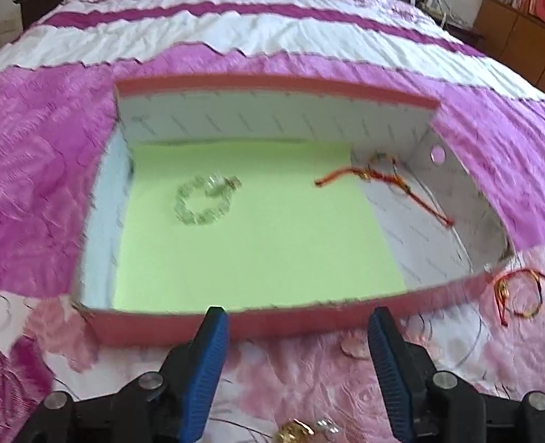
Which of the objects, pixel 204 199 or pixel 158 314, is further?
pixel 204 199

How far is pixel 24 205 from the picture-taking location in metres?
0.219

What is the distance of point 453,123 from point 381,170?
185 mm

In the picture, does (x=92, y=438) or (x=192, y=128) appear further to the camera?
(x=192, y=128)

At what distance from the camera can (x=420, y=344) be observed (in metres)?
0.192

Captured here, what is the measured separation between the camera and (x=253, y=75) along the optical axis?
0.224m

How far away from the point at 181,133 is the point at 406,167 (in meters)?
0.218

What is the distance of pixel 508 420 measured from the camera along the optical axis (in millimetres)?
51

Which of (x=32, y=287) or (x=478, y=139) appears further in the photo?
(x=478, y=139)

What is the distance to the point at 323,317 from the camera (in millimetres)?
162

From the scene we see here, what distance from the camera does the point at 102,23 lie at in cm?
60.0

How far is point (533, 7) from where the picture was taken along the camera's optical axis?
133.2cm

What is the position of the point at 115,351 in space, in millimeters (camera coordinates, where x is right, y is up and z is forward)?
(-89, -71, 162)

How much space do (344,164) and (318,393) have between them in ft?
0.664

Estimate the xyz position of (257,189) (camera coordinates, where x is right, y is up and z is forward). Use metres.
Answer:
(-0.012, 0.026, 0.266)

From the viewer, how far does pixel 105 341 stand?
0.522 ft

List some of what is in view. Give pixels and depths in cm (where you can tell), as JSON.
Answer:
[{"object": "clear-bead bracelet", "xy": [204, 204]}, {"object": "gold pendant", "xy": [295, 435], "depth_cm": 14.9}]

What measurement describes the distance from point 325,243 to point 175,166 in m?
0.135
